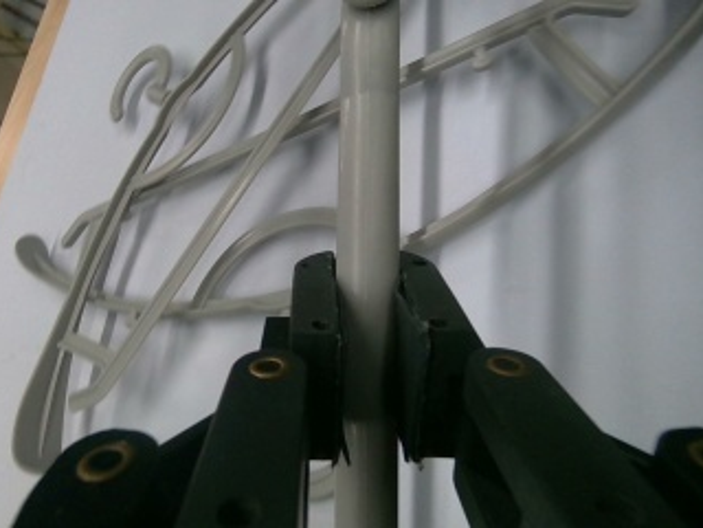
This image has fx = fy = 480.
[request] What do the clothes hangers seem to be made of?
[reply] They seem to be made of plastic.
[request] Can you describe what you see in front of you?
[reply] Two dark gripper fingers with brass-coloured rings at their joints are on either side of an upright grey pole. Behind it, grey clothes hangers lie overlapping on a pale surface, and a strip of light brown edging shows at the upper left.
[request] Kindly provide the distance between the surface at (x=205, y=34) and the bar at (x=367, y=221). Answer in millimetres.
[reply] 307 mm
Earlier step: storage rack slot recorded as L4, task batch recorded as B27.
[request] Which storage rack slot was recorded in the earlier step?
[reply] The recorded storage rack slot was L4.
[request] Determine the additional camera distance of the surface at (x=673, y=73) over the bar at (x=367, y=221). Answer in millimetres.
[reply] 100 mm
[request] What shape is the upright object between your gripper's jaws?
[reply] It is a long, straight cylinder.
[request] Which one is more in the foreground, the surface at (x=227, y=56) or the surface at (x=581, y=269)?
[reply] the surface at (x=581, y=269)
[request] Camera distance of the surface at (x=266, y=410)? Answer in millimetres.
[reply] 62 mm
